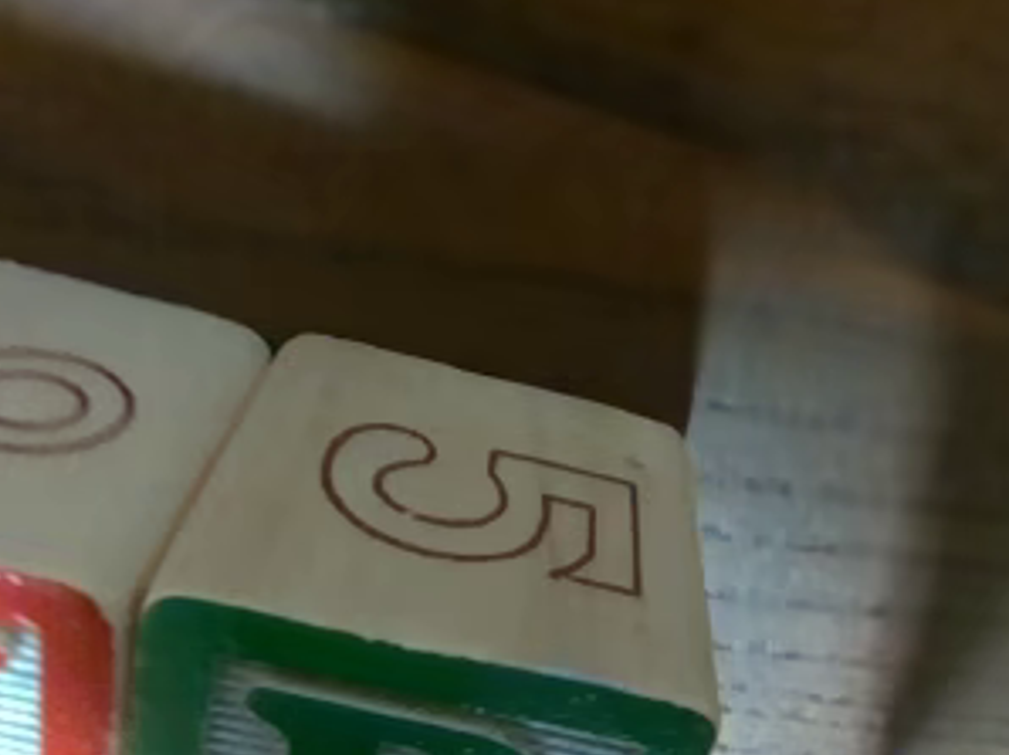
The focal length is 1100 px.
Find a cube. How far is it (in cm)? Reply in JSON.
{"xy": [424, 716], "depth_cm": 5.6}
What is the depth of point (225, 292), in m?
0.075
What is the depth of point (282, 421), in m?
0.066
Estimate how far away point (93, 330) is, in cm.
6.9
